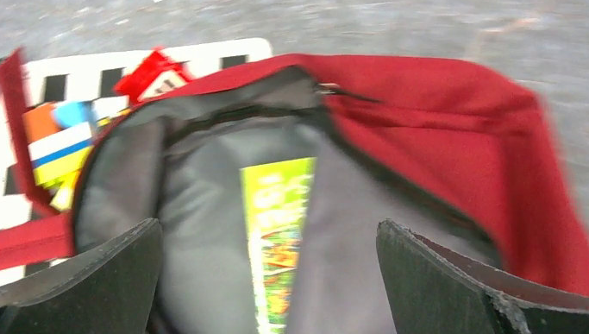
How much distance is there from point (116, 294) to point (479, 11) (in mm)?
446

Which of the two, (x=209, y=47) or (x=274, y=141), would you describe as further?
(x=209, y=47)

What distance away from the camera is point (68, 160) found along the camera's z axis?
0.38 metres

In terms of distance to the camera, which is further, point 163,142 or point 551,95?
point 551,95

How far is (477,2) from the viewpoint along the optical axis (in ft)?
1.36

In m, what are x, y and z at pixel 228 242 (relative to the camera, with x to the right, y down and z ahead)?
(-0.063, 0.071, 0.346)

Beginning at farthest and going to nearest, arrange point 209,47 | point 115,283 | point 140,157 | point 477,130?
point 209,47, point 477,130, point 140,157, point 115,283

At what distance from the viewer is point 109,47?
0.44 metres

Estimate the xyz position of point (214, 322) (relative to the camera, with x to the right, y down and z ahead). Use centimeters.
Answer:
(-7.5, 14.4, 33.6)

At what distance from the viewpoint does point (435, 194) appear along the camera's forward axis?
271mm

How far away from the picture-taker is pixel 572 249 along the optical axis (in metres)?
0.29

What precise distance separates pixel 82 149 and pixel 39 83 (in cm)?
13.4

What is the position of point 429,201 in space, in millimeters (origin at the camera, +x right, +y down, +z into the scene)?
(97, 25, 273)

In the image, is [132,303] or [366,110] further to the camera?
[366,110]

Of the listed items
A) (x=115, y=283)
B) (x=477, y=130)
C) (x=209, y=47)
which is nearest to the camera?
(x=115, y=283)

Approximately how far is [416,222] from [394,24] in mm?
242

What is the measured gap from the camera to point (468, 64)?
0.35m

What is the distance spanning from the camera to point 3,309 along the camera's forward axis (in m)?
0.06

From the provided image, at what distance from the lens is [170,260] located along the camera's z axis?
348 millimetres

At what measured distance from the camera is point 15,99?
0.42 metres

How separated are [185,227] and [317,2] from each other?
289 mm

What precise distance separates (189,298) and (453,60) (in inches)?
13.05

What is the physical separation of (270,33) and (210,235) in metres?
0.24
